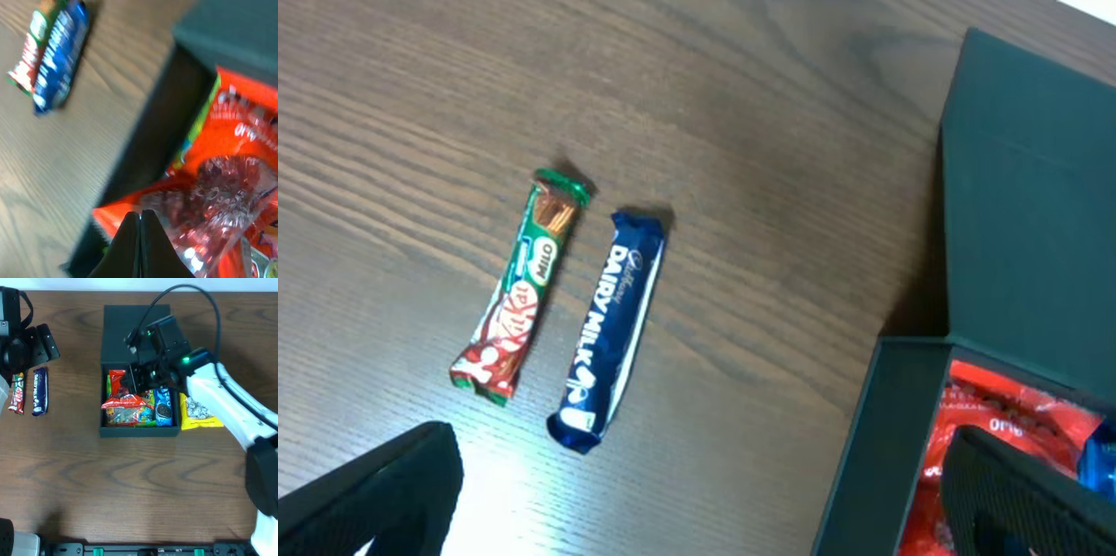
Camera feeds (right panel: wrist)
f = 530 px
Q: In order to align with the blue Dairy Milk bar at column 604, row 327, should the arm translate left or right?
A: left
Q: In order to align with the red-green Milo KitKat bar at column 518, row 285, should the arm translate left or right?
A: left
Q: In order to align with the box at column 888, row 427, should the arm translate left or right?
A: right
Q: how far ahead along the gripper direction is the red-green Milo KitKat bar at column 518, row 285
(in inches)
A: 7.8in
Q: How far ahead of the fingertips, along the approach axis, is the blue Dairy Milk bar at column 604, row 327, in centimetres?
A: 19.0cm
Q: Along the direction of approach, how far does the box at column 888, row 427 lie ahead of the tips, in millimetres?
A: 161mm
